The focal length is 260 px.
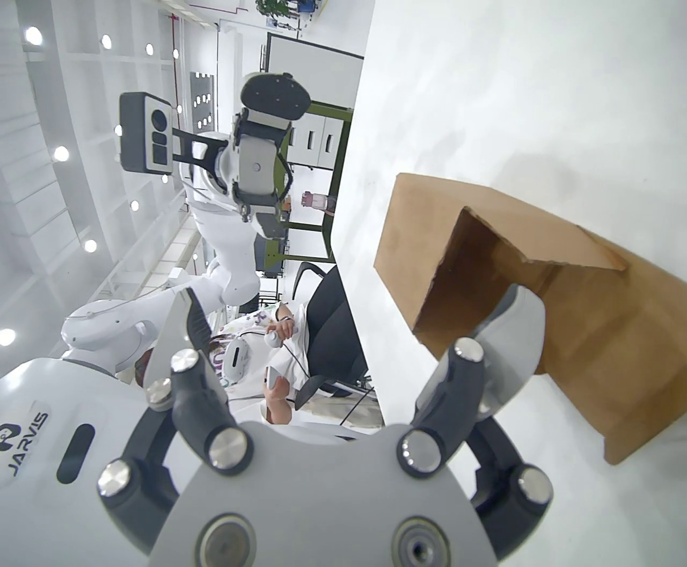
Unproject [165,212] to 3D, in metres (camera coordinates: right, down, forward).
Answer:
(-4.134, -1.333, 5.912)

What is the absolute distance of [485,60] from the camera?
7.95 inches

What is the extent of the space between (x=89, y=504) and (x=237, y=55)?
6.977 m

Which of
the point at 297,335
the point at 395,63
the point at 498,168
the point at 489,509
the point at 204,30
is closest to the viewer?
the point at 489,509

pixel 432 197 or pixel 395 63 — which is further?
pixel 395 63

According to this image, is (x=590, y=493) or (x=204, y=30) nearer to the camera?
(x=590, y=493)

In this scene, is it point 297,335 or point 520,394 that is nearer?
point 520,394

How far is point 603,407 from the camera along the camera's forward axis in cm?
11.5

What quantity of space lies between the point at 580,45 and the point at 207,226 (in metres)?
0.473

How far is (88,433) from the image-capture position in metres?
0.289

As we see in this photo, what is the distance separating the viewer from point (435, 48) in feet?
0.875

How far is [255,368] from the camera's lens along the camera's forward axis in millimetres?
952

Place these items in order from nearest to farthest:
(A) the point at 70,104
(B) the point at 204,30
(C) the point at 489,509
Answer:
(C) the point at 489,509 < (A) the point at 70,104 < (B) the point at 204,30

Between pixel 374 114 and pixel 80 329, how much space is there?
0.648m

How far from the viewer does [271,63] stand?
1.316m

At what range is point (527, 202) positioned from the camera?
0.167m

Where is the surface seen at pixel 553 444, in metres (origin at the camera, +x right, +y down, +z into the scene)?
(0.130, 0.106, 0.139)

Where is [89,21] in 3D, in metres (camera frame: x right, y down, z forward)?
(-3.841, -3.813, 3.311)

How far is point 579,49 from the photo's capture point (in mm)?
130

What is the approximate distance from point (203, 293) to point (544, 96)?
592mm

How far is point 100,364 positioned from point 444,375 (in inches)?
22.78

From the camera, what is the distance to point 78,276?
157.11 inches

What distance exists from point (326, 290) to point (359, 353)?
25.4 centimetres
